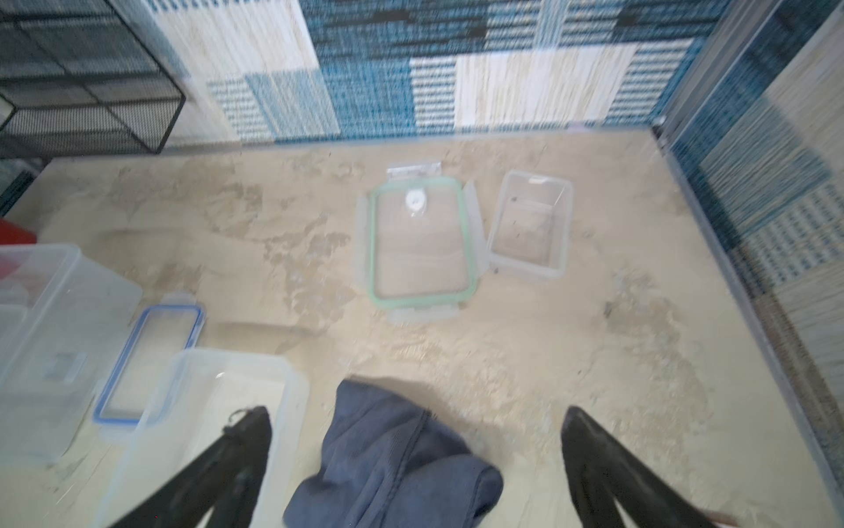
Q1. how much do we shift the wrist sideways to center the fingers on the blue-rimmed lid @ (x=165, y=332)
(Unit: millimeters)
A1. About 336 mm to the left.

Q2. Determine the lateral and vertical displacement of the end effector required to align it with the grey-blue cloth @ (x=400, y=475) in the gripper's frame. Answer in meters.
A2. The gripper should go 0.015 m to the left and 0.170 m down.

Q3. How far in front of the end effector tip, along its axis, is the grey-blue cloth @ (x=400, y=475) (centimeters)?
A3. 8.3 cm from the fingertips.

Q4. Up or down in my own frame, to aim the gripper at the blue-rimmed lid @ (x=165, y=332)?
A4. For pointing at the blue-rimmed lid @ (x=165, y=332), the required vertical shift in the gripper's frame is down.

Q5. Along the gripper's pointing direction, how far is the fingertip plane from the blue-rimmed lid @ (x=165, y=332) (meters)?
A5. The blue-rimmed lid @ (x=165, y=332): 0.246 m.

